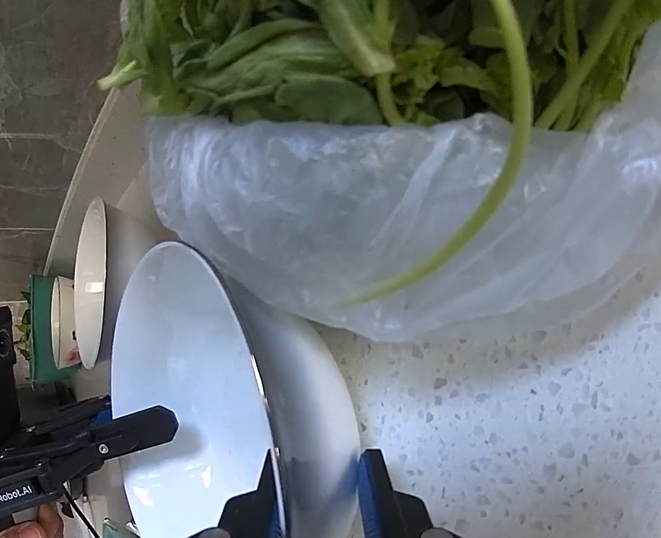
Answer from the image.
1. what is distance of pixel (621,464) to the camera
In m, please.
0.074 meters.
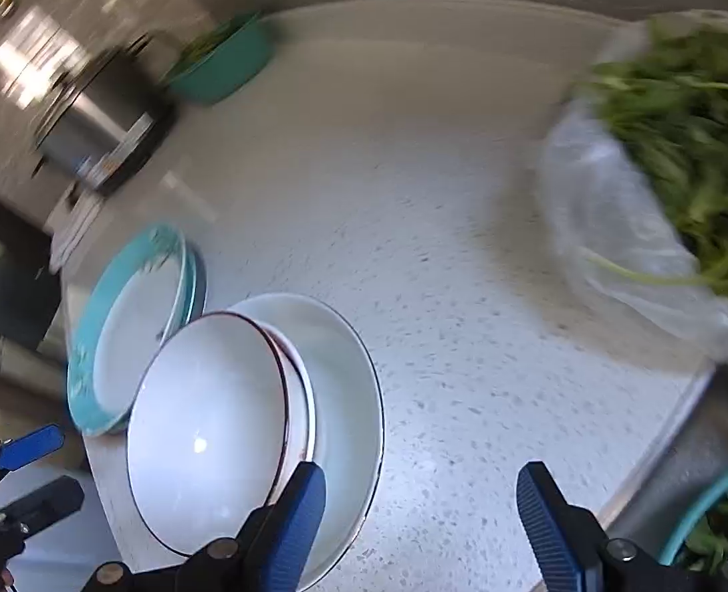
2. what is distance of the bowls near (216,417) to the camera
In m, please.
0.188 meters.
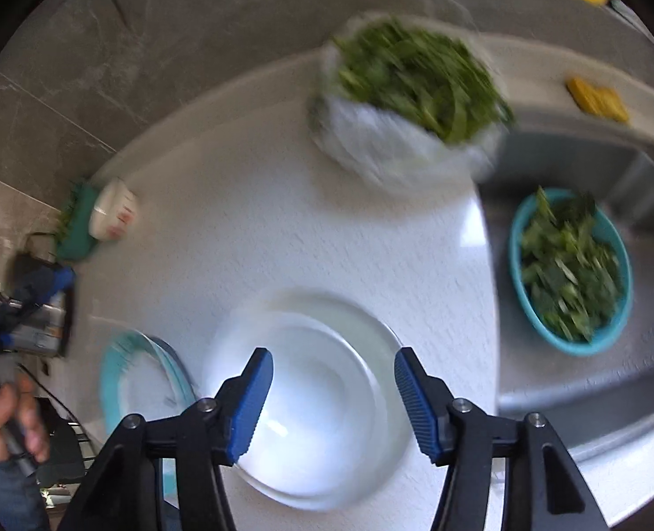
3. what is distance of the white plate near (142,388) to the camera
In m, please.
0.271 meters.
